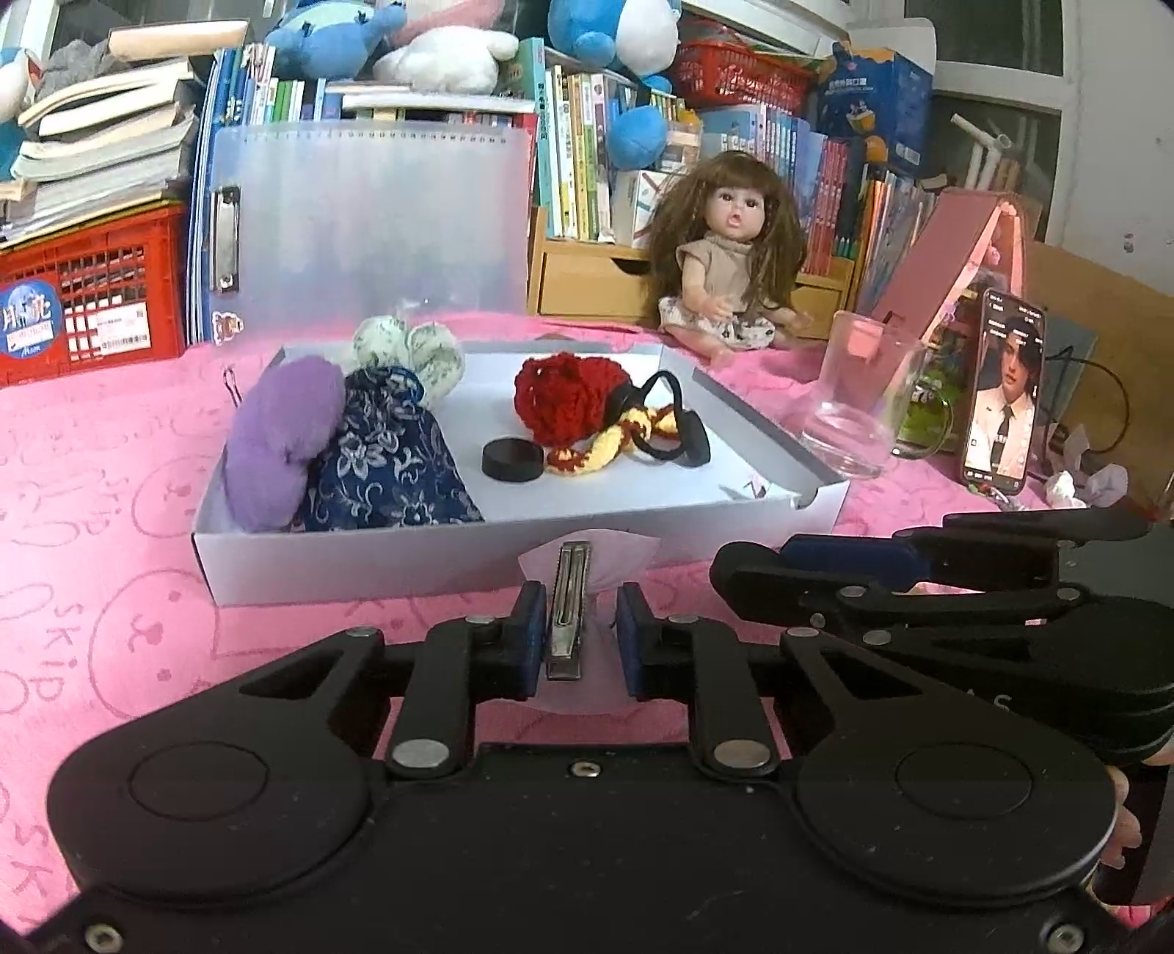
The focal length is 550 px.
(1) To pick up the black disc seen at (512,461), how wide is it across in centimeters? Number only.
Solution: 3
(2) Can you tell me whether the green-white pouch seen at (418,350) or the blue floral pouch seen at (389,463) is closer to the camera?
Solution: blue floral pouch
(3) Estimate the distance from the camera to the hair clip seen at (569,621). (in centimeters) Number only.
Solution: 14
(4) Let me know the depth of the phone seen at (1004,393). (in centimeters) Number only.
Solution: 35
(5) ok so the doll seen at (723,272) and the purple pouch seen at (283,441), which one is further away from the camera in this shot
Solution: doll
